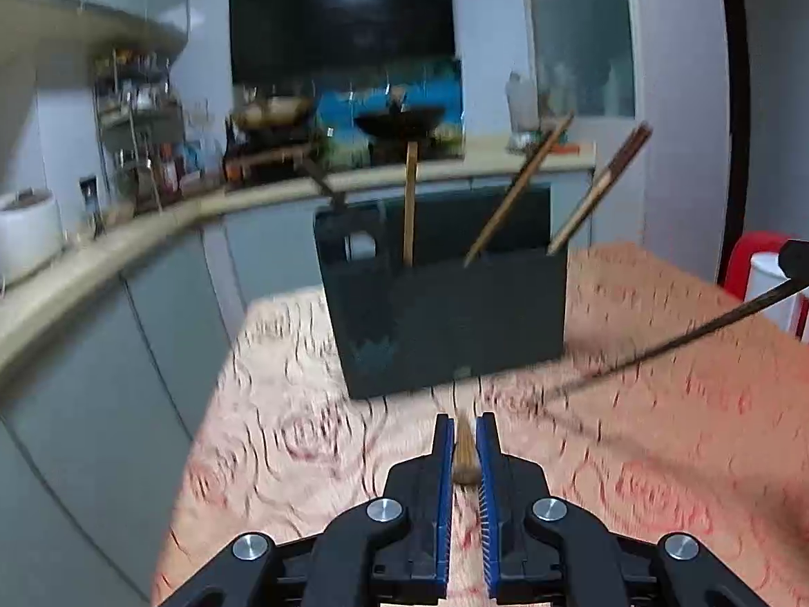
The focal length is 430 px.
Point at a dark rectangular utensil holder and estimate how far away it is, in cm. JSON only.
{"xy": [434, 322], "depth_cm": 35.5}
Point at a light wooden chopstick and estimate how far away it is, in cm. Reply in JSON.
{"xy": [546, 147], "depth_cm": 33.3}
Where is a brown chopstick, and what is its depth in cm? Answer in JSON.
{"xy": [641, 135], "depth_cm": 30.5}
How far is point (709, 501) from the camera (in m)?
0.236
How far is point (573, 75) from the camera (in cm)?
121.8
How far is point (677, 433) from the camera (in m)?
0.301
